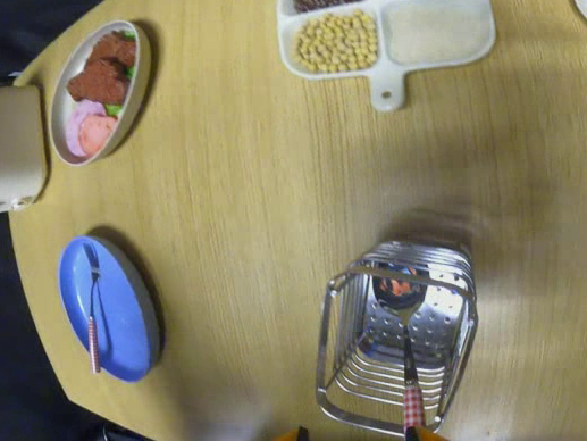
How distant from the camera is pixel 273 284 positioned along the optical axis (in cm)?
31.3

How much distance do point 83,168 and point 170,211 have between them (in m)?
0.184

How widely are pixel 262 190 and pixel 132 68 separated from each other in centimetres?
22.8

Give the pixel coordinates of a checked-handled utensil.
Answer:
(411, 393)

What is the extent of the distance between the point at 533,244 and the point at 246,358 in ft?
0.923

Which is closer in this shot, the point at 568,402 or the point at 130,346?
the point at 568,402

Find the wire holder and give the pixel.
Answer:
(344, 359)

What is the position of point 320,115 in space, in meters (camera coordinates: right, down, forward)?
(0.018, -0.093, 0.275)

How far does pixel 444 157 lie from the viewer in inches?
9.40

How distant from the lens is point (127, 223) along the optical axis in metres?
0.393

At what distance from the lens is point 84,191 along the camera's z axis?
1.411 feet

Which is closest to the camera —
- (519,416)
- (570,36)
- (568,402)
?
(570,36)

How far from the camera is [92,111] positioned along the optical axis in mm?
386

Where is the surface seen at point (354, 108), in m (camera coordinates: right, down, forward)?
(0.042, -0.096, 0.263)

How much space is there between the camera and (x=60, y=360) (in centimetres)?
58.2

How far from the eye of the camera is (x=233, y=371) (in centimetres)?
35.1

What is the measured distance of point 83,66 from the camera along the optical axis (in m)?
0.376

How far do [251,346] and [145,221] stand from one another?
185 mm

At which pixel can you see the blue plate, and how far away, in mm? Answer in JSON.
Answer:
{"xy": [128, 314], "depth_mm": 407}

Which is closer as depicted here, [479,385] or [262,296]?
[479,385]
